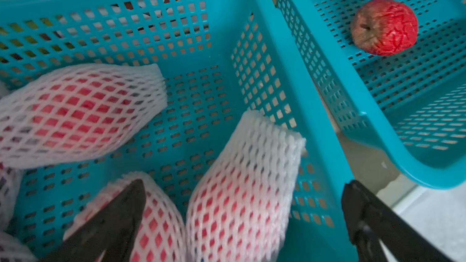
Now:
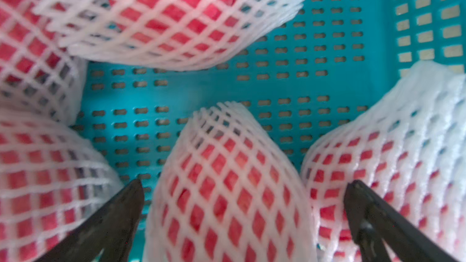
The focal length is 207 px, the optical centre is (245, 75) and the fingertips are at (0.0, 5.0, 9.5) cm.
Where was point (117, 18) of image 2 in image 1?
[33, 136]
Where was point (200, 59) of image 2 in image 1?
[92, 147]
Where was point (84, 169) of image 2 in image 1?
[9, 260]
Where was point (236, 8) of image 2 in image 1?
[110, 112]
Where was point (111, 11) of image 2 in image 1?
[29, 133]
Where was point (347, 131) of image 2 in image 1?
[213, 168]
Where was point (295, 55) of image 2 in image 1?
[183, 128]
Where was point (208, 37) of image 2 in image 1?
[93, 132]
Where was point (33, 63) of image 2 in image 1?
out of view
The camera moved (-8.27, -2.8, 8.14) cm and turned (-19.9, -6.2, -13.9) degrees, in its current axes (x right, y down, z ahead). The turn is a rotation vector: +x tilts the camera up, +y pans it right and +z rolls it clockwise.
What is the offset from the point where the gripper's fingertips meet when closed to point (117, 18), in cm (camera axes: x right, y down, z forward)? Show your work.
Same point in image 1: (33, 136)
Lens distortion: small
Corrected for the turn = (33, 136) rotated by (19.9, 6.2, 13.9) degrees = (75, 16)
Parallax in x = 75 - 117 = -42 px
Pixels from centre = 75 - 245 = -170 px
Depth = (focal length * move right - pixels from centre * move ahead) / parallax = (207 * (-8.27) - (-170) * 8.14) / (-42) = (-1711.89 - (-1383.8)) / (-42) = -328.09 / (-42) = 7.8 cm
Right of the camera ≈ -4.9 cm
Down from the camera ≈ -2.0 cm
From the fingertips = (right, down, depth) - fingertips = (-4.9, -2.0, 7.8) - (0.0, 5.0, 9.5) = (-4.9, -7.0, -1.7) cm
Would the fingertips close on that exact spot? no
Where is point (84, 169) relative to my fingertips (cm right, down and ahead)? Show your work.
Same point in image 1: (9, 260)
Lens distortion: small, but non-square pixels can throw off triangulation
Estimated depth ≈ 11.9 cm
Right of the camera ≈ -9.3 cm
Down from the camera ≈ 5.0 cm
From the fingertips = (right, down, depth) - fingertips = (-9.3, 5.0, 11.9) - (0.0, 5.0, 9.5) = (-9.3, 0.0, 2.4) cm
Would the fingertips close on that exact spot? no
